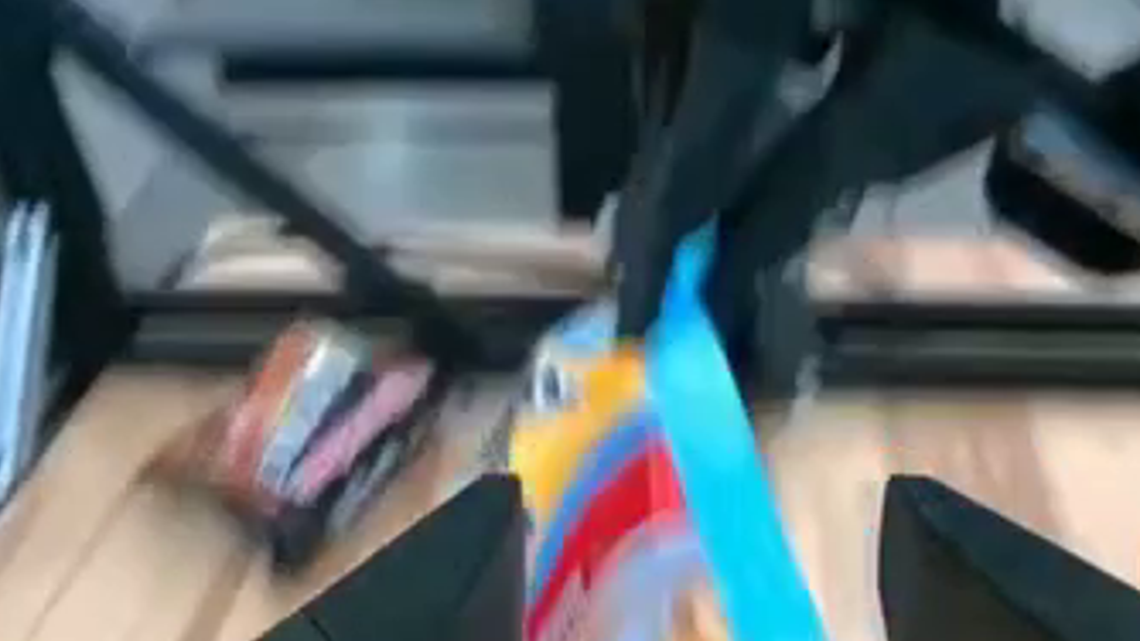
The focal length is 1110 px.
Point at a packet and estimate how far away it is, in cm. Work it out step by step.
Pixel: (298, 451)
Edge pixels: (234, 511), (393, 351)
Size in the image = √((393 - 234)² + (511 - 351)²) = 226 px
True size ≈ 11.5 cm
Depth = focal length · true size / size in the image = 1110 · 11.5 / 226 = 56.5 cm
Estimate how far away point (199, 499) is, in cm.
56.9
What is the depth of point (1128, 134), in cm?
21.7
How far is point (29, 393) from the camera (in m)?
0.591
